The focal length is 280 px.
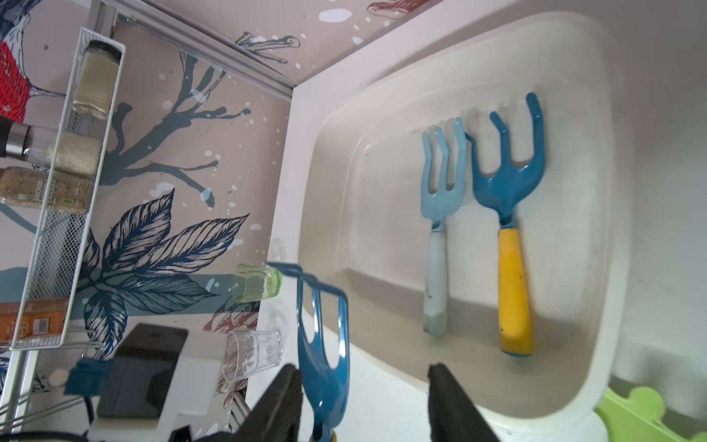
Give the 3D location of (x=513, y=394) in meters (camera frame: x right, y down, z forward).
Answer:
(0.117, 0.118, 0.204)

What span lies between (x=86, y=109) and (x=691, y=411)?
2.434 ft

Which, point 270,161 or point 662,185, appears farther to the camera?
point 270,161

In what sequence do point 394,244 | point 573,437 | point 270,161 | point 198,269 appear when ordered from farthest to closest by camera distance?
1. point 270,161
2. point 198,269
3. point 394,244
4. point 573,437

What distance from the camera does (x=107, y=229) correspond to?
0.551 metres

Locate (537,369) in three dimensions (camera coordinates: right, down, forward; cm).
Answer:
(15.0, 11.3, 22.7)

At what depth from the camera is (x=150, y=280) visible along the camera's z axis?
1.966 ft

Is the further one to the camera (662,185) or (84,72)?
(84,72)

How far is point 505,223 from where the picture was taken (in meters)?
0.263

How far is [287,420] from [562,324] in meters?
0.246

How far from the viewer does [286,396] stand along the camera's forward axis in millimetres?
82

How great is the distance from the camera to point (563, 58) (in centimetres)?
21.4

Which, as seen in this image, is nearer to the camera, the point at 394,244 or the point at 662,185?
the point at 662,185

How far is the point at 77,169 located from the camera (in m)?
0.439

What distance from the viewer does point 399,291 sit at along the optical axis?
1.191 ft

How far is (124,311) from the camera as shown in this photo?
57.6cm

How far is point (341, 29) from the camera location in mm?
524

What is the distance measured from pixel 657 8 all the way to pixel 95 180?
0.700m

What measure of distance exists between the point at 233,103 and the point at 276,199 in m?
0.235

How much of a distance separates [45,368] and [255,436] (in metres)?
0.713

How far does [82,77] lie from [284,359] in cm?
54.6

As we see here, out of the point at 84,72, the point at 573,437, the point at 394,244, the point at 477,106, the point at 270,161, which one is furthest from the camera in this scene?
the point at 270,161

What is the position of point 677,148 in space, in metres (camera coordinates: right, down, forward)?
(0.232, -0.048, 0.194)
